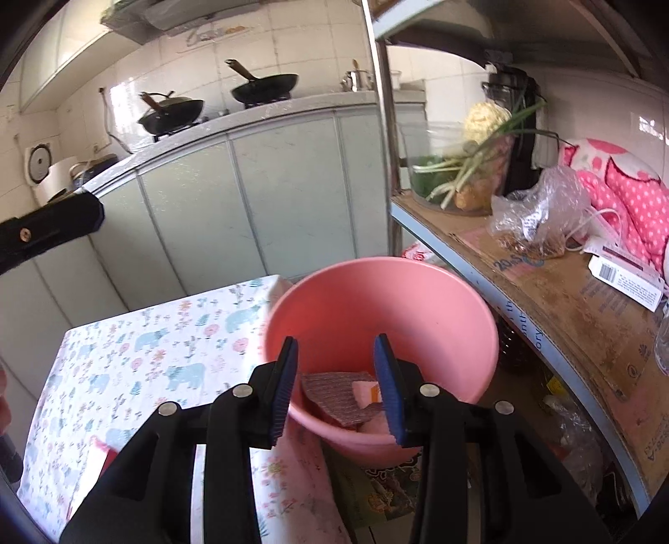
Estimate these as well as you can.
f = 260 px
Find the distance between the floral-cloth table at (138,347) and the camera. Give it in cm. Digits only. 29.2
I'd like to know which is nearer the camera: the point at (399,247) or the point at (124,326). point at (124,326)
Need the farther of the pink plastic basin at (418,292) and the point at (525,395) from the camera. point at (525,395)
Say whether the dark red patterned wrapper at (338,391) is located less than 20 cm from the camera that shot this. No.
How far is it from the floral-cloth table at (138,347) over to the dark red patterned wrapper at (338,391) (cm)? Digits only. 30.4
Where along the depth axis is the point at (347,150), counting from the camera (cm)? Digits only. 89.2
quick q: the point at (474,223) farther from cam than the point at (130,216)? No.
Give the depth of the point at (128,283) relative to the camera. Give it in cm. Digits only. 91.8
